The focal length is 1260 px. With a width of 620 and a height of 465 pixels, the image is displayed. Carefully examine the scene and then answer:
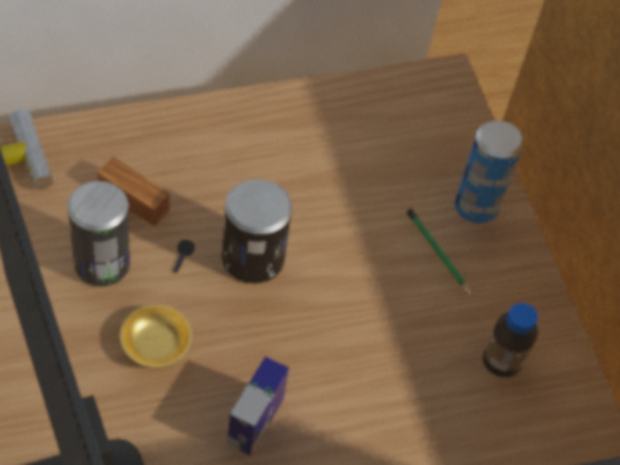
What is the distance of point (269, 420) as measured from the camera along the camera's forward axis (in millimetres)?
1350

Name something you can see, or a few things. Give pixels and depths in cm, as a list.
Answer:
- bottle (511,341): 136.4 cm
- can (99,234): 134.6 cm

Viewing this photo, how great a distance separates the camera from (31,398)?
134.7 centimetres

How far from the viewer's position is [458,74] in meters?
1.673

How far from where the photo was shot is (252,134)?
158.6cm

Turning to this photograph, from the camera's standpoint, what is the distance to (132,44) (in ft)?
5.544

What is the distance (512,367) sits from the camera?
1.403 m

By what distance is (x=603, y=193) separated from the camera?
159.0 cm
